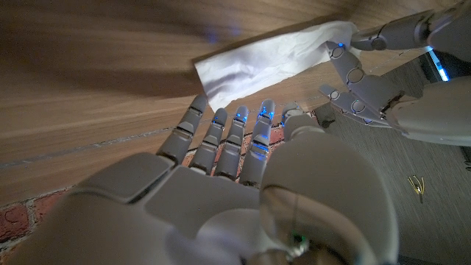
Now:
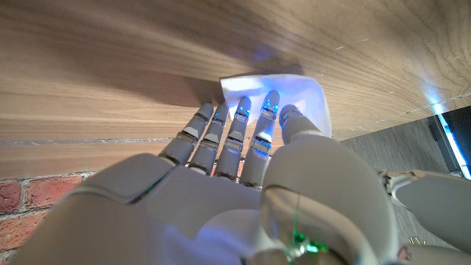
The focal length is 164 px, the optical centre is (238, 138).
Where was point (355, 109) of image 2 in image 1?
hidden
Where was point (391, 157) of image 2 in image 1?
hidden
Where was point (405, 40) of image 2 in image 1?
out of view
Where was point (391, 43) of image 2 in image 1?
out of view
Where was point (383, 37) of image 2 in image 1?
out of view
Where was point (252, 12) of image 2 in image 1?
out of view
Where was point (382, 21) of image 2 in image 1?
out of view
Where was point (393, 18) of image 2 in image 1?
out of view
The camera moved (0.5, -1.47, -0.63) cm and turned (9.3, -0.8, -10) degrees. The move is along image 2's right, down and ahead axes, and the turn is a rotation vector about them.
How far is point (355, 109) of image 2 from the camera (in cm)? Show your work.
In image 1: hidden, so can't triangulate
Estimated depth: about 23.6 cm
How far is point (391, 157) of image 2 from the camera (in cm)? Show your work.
In image 1: hidden, so can't triangulate
Estimated depth: about 146.3 cm
